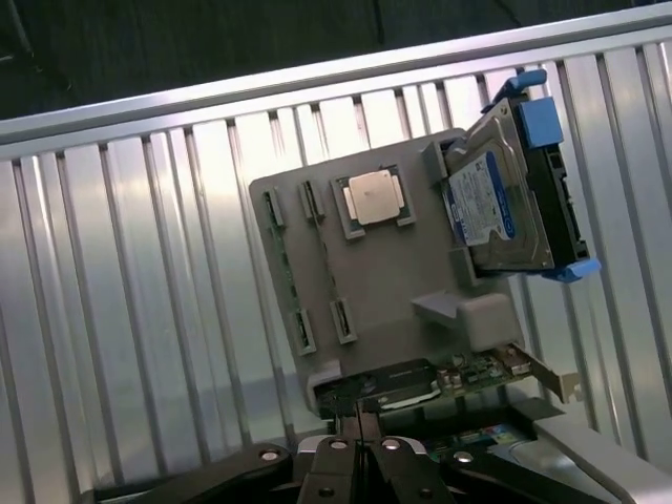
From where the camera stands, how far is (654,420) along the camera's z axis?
386mm

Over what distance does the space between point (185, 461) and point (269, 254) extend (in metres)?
0.202

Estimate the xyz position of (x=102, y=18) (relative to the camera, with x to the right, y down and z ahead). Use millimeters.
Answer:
(-684, -702, 1202)

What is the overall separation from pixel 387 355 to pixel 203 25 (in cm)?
121.9

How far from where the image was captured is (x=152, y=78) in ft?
3.920

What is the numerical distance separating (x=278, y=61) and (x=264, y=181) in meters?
0.981

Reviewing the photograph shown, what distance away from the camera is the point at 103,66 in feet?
3.915

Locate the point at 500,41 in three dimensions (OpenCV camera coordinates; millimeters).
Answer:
(157, -205, 389)

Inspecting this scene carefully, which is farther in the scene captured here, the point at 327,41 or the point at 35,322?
the point at 327,41

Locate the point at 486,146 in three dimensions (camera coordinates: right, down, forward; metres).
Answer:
(0.098, -0.071, 0.265)

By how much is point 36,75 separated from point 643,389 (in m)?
1.552

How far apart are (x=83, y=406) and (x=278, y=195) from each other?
0.851 feet

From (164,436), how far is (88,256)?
17.6 centimetres

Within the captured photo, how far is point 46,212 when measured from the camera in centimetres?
37.2

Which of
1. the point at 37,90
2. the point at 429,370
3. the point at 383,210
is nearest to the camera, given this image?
the point at 429,370

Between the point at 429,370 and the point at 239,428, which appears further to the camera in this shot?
the point at 239,428

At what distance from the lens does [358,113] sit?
0.388 metres

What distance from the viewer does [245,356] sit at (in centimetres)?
37.4

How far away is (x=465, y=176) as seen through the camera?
0.311m

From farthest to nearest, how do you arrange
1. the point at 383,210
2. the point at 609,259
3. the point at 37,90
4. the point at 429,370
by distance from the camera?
the point at 37,90 → the point at 609,259 → the point at 383,210 → the point at 429,370

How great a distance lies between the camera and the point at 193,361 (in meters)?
0.373

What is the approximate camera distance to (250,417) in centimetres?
37.3

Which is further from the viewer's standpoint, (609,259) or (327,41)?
(327,41)
